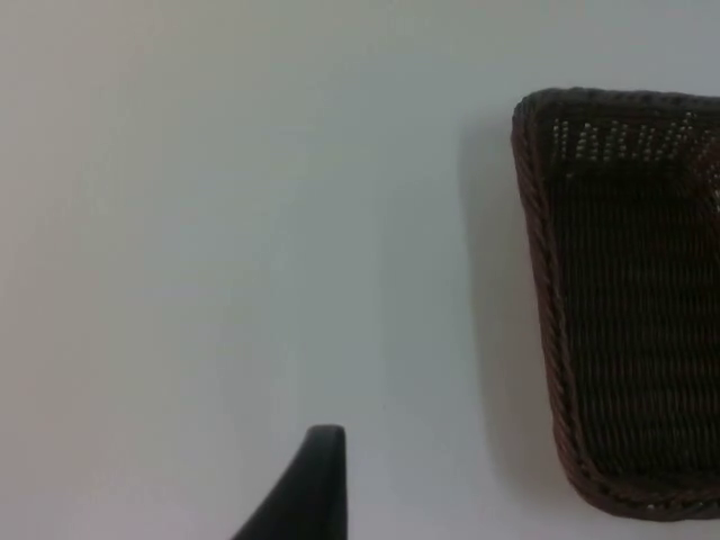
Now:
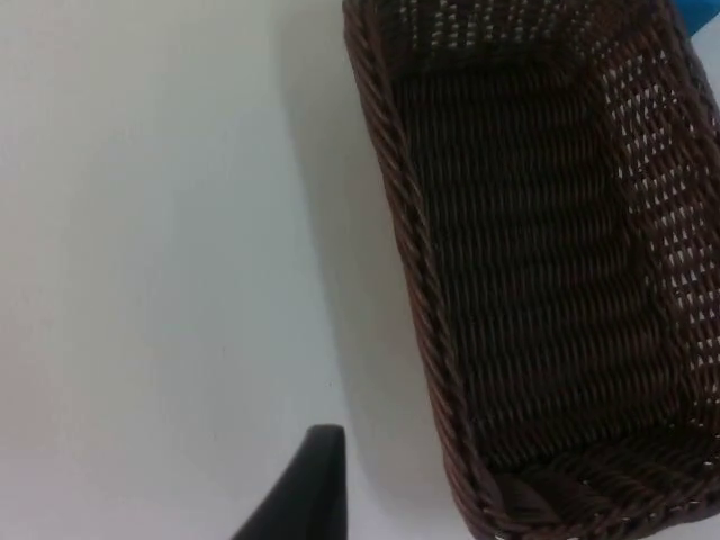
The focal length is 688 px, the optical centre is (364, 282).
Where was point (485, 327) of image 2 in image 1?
[600, 364]
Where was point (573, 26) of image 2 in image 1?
[692, 153]
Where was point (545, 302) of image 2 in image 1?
[653, 354]
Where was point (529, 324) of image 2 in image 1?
[638, 368]
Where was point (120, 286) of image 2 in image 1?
[334, 290]
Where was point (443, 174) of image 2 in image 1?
[576, 249]
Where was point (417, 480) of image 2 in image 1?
[532, 467]
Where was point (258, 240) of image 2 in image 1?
[430, 275]
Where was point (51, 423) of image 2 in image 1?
[277, 368]
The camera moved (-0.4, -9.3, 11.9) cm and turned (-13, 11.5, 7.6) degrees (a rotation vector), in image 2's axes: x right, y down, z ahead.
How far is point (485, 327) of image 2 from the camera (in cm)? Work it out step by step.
Match in image 1: (600, 364)
Lens distortion: small
Corrected for the turn = (600, 364) rotated by (13, -11.5, -7.6) degrees = (452, 185)
Disparity in y = 185 - 327 = -142 px
Pixels from centre = 185 - 282 = -97 px
Depth = (focal length · move down - pixels from centre · move ahead) / disparity = (688 · (-9.3) - (-97) · 11.9) / (-142) = (-6398.4 - (-1154.3)) / (-142) = -5244.1 / (-142) = 36.9 cm
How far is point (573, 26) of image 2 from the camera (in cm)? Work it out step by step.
Match in image 1: (692, 153)
Lens distortion: small
Corrected for the turn = (692, 153) rotated by (13, -11.5, -7.6) degrees = (523, -38)
Disparity in y = -38 - 26 = -64 px
Pixels from centre = -38 - 282 = -320 px
Depth = (focal length · move down - pixels from centre · move ahead) / disparity = (688 · (-9.3) - (-320) · 11.9) / (-64) = (-6398.4 - (-3808)) / (-64) = -2590.4 / (-64) = 40.5 cm
